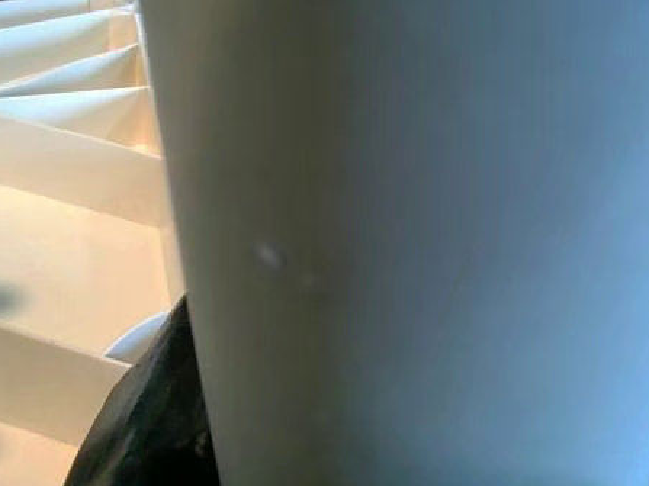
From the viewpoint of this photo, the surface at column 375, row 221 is 5cm away.
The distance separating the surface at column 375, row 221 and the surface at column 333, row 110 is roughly 1cm.
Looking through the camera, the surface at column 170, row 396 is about 6cm away.
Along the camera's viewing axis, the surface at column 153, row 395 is 6cm out.
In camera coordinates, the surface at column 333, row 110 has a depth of 5cm.
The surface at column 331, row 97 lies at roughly 5cm from the camera.
